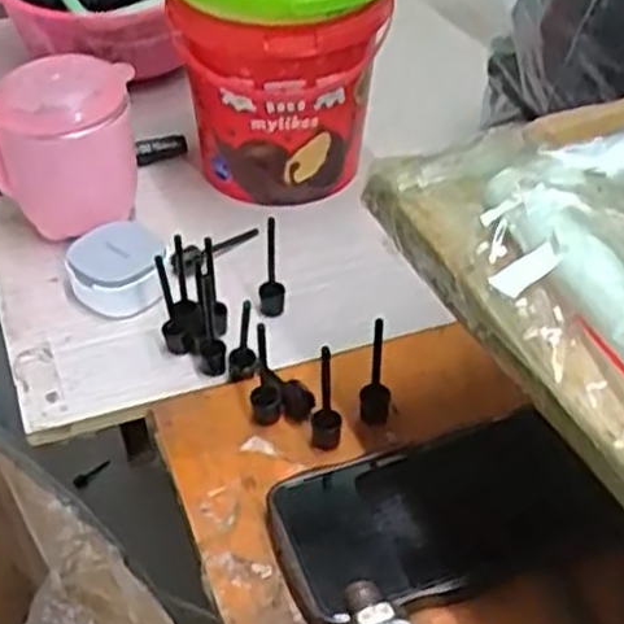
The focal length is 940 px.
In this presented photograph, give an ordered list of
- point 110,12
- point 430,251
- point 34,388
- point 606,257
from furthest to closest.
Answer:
point 110,12
point 34,388
point 430,251
point 606,257

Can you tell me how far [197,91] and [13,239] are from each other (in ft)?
0.48

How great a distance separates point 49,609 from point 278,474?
370mm

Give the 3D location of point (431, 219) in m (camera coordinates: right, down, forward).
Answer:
(0.047, -0.036, 0.375)

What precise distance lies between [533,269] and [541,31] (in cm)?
23.1

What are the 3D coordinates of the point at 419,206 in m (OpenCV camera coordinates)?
(0.043, -0.042, 0.382)

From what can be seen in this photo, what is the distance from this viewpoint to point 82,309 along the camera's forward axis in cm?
53.4

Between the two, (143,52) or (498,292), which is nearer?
(498,292)

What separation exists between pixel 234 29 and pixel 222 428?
221 millimetres

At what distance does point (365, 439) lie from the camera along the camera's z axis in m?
0.47

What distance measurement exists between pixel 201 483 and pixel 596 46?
0.29 m

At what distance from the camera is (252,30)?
0.52 meters

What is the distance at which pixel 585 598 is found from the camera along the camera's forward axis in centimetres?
40.2

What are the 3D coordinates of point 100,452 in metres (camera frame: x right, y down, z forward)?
(-0.302, 0.200, 1.321)

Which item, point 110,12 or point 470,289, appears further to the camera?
point 110,12

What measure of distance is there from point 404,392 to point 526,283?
5.83 inches

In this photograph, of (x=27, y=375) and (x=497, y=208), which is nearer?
(x=497, y=208)

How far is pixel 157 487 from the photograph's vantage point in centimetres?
134.7

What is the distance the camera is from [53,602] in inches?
28.45

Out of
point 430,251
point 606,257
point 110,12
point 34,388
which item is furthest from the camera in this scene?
point 110,12

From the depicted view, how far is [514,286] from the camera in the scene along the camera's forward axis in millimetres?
339

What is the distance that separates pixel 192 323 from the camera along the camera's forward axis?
0.50 metres

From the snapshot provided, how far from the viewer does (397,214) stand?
0.39 metres
